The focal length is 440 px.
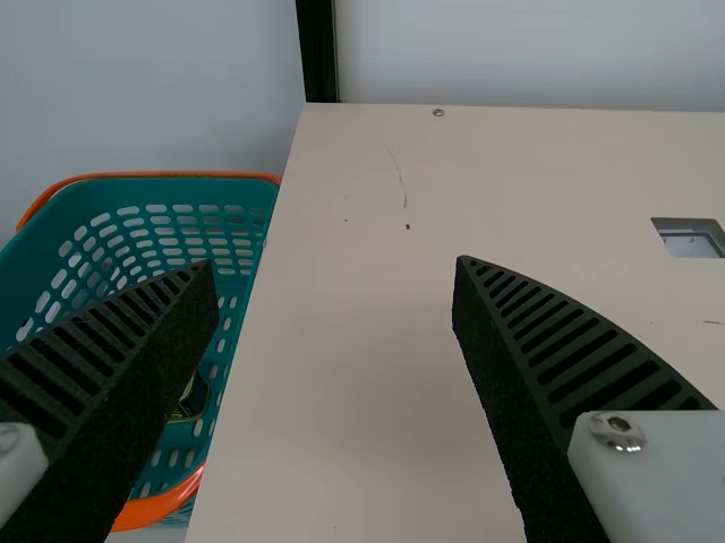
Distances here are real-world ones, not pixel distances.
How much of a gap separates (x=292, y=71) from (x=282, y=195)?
212mm

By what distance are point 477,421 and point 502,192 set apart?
238 millimetres

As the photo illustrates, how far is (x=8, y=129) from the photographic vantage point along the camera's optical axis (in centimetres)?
63.7

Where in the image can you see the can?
[192, 399]

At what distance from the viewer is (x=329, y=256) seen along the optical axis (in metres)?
0.385

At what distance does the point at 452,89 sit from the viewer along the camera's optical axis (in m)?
0.573

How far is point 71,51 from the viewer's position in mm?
549

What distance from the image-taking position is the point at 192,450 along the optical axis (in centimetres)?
49.5

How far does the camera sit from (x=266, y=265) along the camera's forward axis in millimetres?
378

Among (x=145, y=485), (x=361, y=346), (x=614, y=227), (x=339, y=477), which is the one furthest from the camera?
(x=145, y=485)

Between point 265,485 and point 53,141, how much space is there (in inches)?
25.24

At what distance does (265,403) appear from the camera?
0.975 ft

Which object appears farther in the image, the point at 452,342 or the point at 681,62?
the point at 681,62

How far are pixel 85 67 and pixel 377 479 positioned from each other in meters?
0.609

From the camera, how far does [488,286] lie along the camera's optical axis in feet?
0.375

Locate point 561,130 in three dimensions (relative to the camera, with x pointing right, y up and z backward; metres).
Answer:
(0.232, 0.157, -0.513)

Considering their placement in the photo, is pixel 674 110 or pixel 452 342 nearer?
pixel 452 342

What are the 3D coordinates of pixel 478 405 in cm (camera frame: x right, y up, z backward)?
(7.8, -9.5, -29.6)
